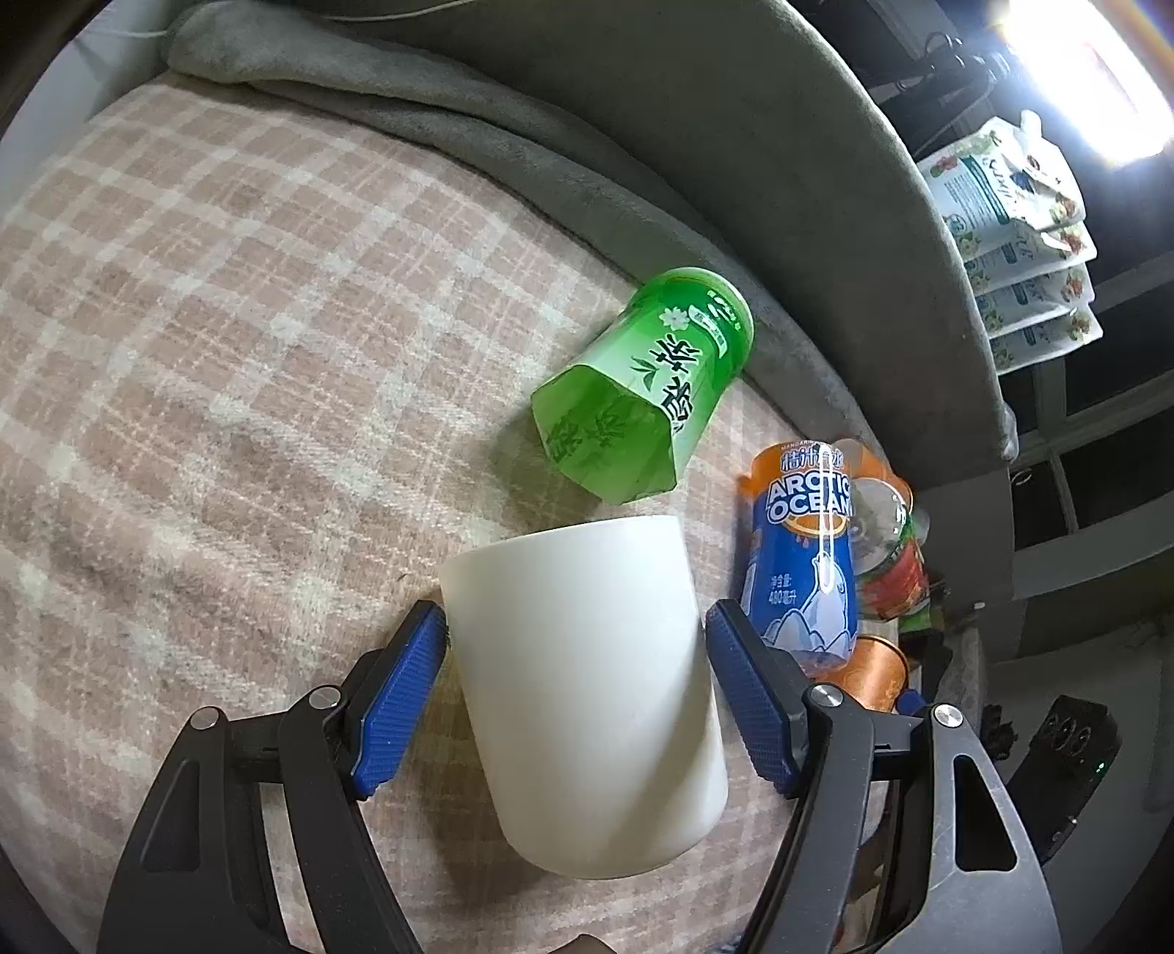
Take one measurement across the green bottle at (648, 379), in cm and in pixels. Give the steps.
True span ≈ 5.2 cm
Edge pixels: (603, 334), (701, 433)
Span in pixels = sqrt((701 - 603)^2 + (433 - 334)^2) = 139 px
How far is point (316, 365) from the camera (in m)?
0.132
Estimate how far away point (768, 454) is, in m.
0.249
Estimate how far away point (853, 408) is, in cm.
32.9
